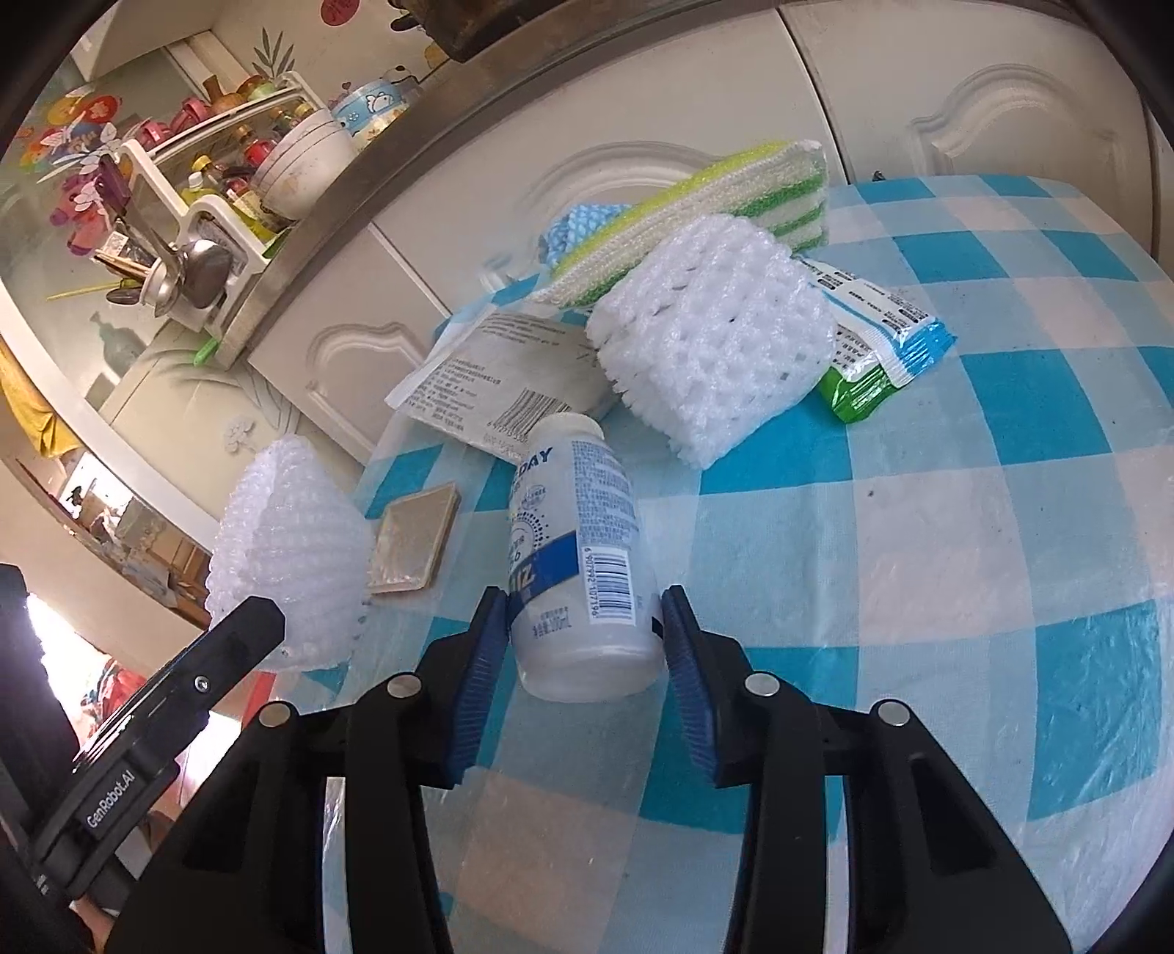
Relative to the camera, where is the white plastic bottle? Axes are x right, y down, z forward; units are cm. -0.2, 1.8, 11.1
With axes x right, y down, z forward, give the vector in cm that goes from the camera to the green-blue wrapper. 11.1, -5.1, 14.1
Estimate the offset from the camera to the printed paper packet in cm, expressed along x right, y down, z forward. -4.2, -5.2, 22.2
